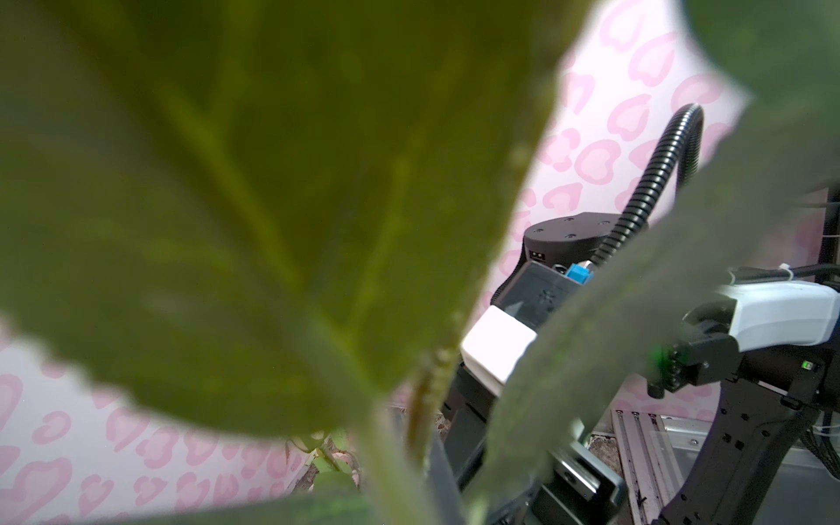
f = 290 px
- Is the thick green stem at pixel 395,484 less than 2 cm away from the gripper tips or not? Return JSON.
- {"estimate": false}
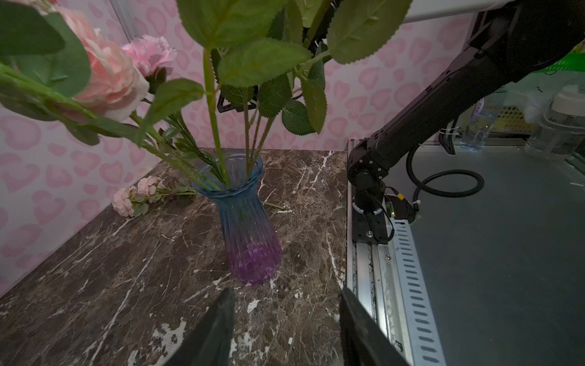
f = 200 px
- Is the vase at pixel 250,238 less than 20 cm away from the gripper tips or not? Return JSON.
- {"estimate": false}
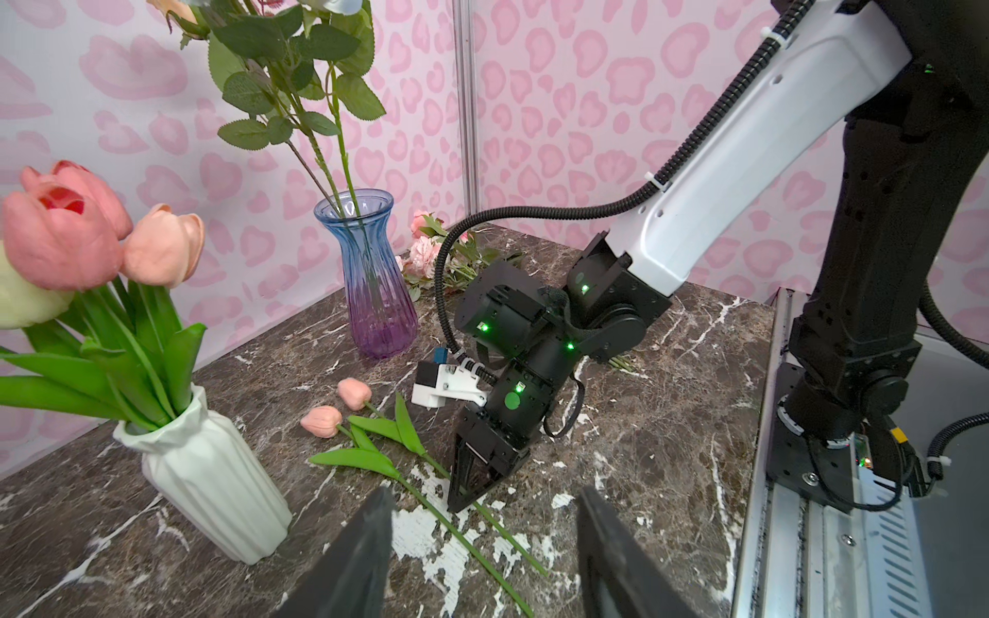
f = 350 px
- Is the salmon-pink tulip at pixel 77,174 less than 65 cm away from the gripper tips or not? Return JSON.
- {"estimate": true}
